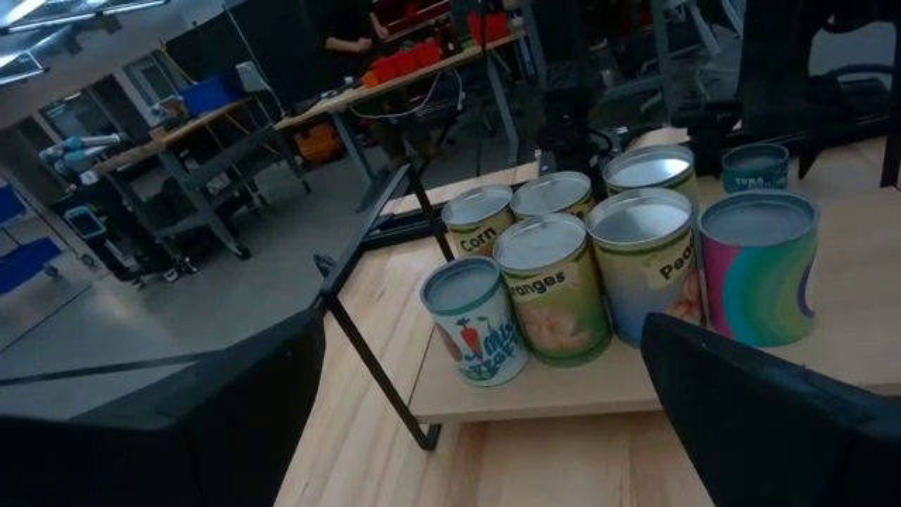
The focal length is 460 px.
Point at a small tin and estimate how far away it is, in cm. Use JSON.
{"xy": [465, 297], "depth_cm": 33.7}
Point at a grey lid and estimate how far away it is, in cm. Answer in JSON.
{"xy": [545, 238], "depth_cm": 32.6}
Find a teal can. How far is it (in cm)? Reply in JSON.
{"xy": [755, 162], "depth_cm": 50.0}
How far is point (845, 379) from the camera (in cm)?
26.7
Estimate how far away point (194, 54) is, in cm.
422.5
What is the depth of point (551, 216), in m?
0.344
